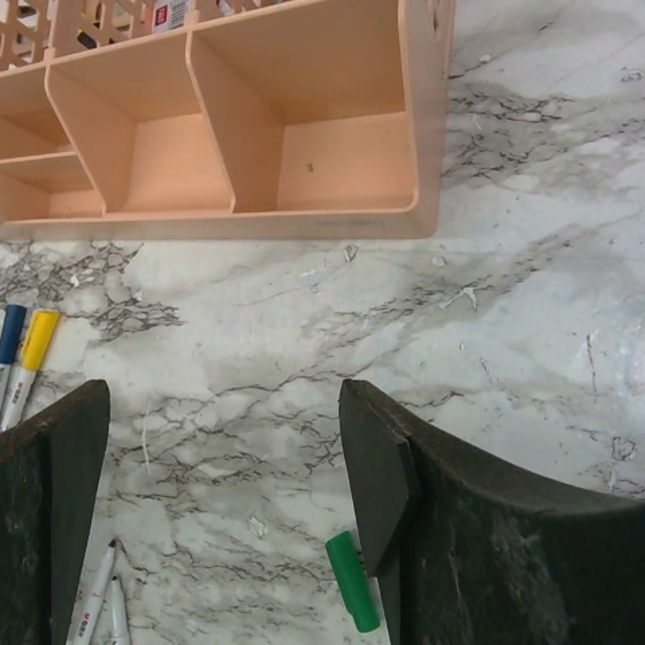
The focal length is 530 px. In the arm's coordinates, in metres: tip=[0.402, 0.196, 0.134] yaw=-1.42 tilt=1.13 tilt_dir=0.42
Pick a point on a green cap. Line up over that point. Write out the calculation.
Green cap: pixel (352, 599)
Spot straight below the gripper: (351, 400)
Gap right in the picture: about -0.002 m
Gap up in the picture: about -0.087 m
Picture right, in the arm's axes = (cos(yaw), sin(yaw)) = (cos(-1.42), sin(-1.42)) = (0.150, -0.989)
Picture up, in the arm's axes = (-sin(yaw), cos(yaw)) = (0.989, 0.150)
Move = gap right * picture right + gap up * picture up = -0.002 * (0.150, -0.989) + (-0.087) * (0.989, 0.150) = (-0.086, -0.011) m
New position = tip + move = (0.402, 0.196) + (-0.086, -0.011) = (0.316, 0.185) m
Length of the move = sqrt((-0.086)^2 + (-0.011)^2) = 0.087 m
Lined up already (within 0.02 m)? 0.087 >= 0.02, so no
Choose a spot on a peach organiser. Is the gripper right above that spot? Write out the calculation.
Peach organiser: pixel (260, 219)
Spot straight below the gripper: (351, 400)
Gap right in the picture: about -0.027 m
Gap up in the picture: about 0.082 m
Picture right, in the arm's axes = (cos(yaw), sin(yaw)) = (cos(-1.42), sin(-1.42)) = (0.150, -0.989)
Picture up, in the arm's axes = (-sin(yaw), cos(yaw)) = (0.989, 0.150)
Move = gap right * picture right + gap up * picture up = -0.027 * (0.150, -0.989) + 0.082 * (0.989, 0.150) = (0.077, 0.039) m
New position = tip + move = (0.402, 0.196) + (0.077, 0.039) = (0.479, 0.235) m
Length of the move = sqrt(0.077^2 + 0.039^2) = 0.086 m
Lined up (within 0.02 m)? 0.086 >= 0.02, so no
